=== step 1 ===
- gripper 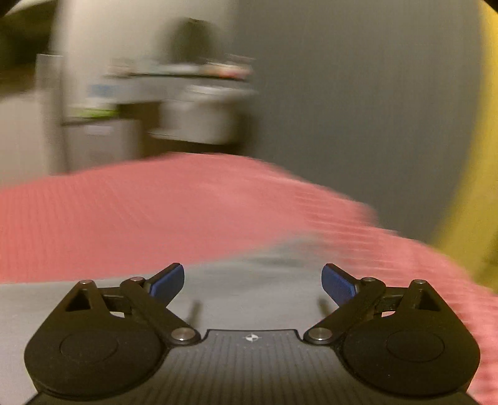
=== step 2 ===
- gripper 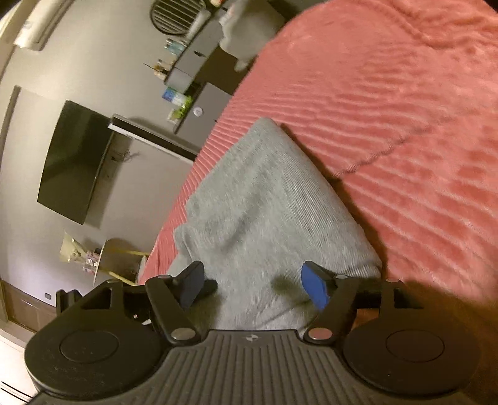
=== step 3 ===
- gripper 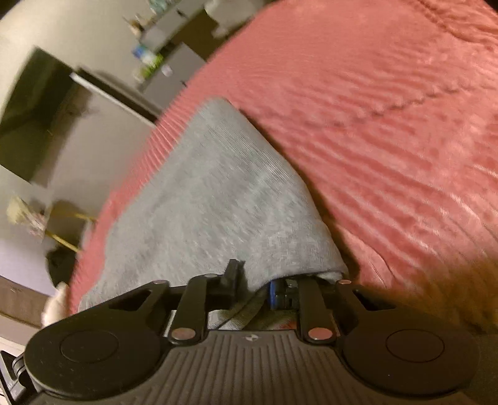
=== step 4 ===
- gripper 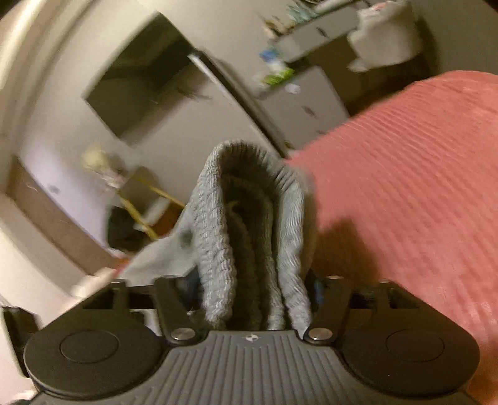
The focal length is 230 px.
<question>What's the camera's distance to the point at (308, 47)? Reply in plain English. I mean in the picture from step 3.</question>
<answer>The range from the camera to the point at (308, 47) is 27.9cm.</answer>
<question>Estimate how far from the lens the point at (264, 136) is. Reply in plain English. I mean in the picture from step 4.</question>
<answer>The estimated depth of the point at (264, 136) from the camera is 146.4cm.</answer>
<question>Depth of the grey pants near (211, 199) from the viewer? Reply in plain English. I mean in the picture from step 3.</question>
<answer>The distance from the camera to the grey pants near (211, 199) is 18.4cm.</answer>
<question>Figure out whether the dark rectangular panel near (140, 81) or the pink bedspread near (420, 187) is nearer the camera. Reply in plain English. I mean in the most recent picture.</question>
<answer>Comparing the pink bedspread near (420, 187) and the dark rectangular panel near (140, 81), the smaller distance from the camera belongs to the pink bedspread.</answer>
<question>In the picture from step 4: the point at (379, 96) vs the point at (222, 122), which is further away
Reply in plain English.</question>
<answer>When the point at (379, 96) and the point at (222, 122) are compared by camera distance, the farther is the point at (222, 122).</answer>
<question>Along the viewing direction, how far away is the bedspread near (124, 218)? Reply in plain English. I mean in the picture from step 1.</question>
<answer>The range from the camera to the bedspread near (124, 218) is 27.4cm.</answer>
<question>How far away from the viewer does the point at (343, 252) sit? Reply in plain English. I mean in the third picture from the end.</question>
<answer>Along the camera's viewing axis, the point at (343, 252) is 14.8cm out.</answer>
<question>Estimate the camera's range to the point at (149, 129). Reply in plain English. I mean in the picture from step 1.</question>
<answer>The depth at the point at (149, 129) is 116.3cm.</answer>
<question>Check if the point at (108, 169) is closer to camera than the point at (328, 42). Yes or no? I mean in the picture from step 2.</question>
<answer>no</answer>
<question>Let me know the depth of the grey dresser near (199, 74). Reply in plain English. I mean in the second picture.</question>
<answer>The depth at the grey dresser near (199, 74) is 124.2cm.</answer>
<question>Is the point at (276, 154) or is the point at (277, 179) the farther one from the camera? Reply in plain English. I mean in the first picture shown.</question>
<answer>When the point at (276, 154) and the point at (277, 179) are compared by camera distance, the farther is the point at (276, 154).</answer>
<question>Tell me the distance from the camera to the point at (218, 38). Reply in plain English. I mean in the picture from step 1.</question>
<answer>The camera sees the point at (218, 38) at a depth of 141.1cm.</answer>
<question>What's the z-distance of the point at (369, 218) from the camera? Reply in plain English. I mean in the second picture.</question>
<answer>The camera sees the point at (369, 218) at a depth of 18.1cm.</answer>
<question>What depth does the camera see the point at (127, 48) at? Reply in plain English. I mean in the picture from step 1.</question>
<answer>Seen from the camera, the point at (127, 48) lies at a depth of 110.2cm.</answer>
